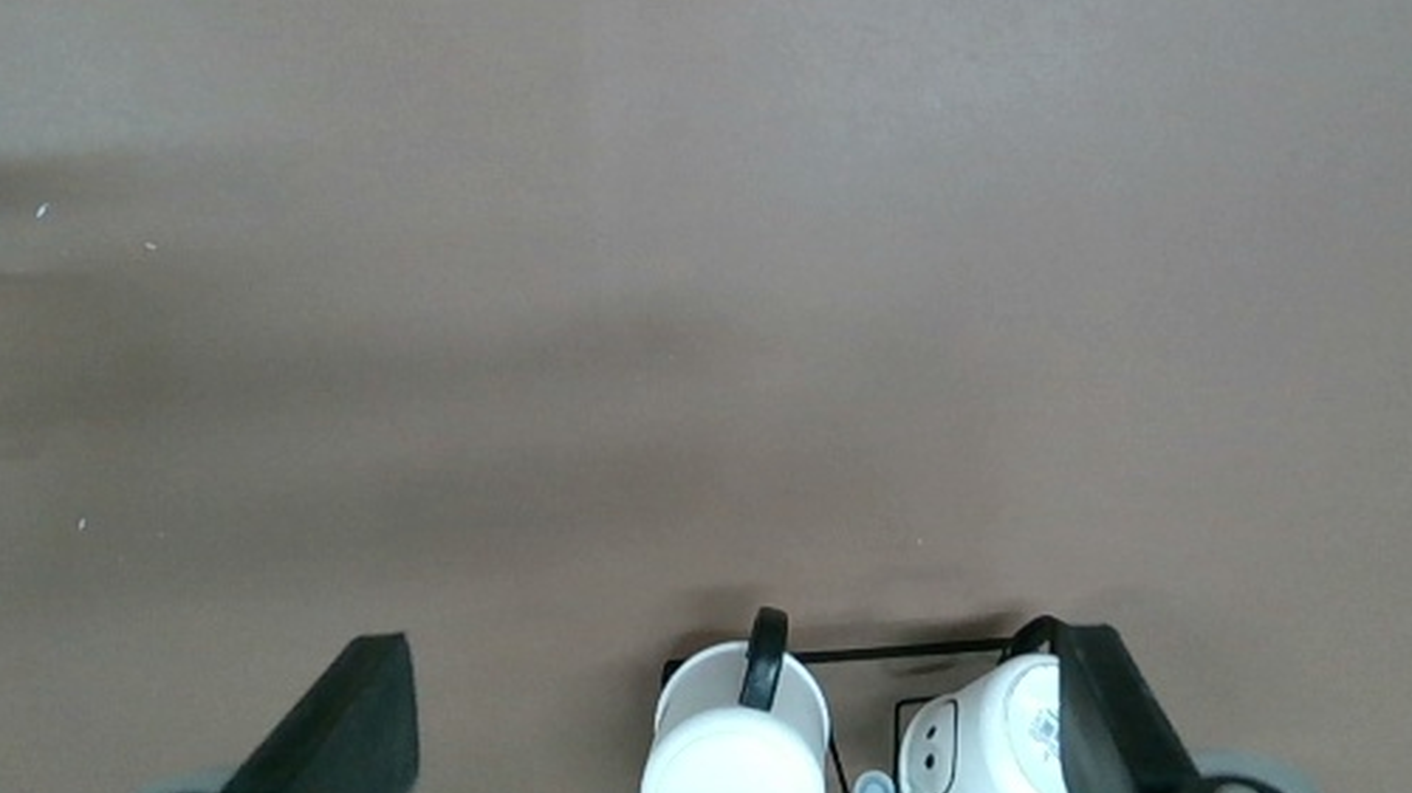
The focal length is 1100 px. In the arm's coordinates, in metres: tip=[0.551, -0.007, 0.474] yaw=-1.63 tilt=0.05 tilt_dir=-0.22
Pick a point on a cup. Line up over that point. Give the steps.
Cup: pixel (732, 780)
Where the gripper would land: (779, 299)
Gap right in the picture ≈ -0.023 m
Gap up in the picture ≈ -0.202 m
Picture right, in the arm's axes = (cos(yaw), sin(yaw)) = (cos(-1.63), sin(-1.63)) = (-0.059, -0.998)
Picture up, in the arm's axes = (-sin(yaw), cos(yaw)) = (0.998, -0.059)
Move = gap right × picture right + gap up × picture up = -0.023 × (-0.059, -0.998) + (-0.202) × (0.998, -0.059) = (-0.200, 0.035) m
Target = tip + move = (0.551, -0.007) + (-0.200, 0.035) = (0.351, 0.028) m
Distance to move = √((-0.200)² + 0.035²) = 0.203 m
Lined up to begin with (within 0.02 m)? 0.203 ≥ 0.02, so no
